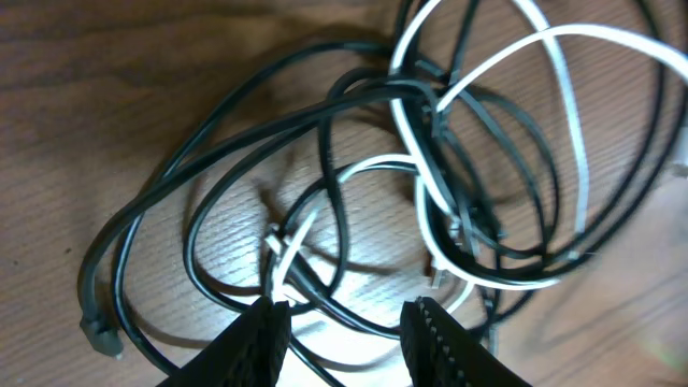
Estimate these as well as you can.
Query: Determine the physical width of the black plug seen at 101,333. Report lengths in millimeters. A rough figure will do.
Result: I'd estimate 11 millimetres.
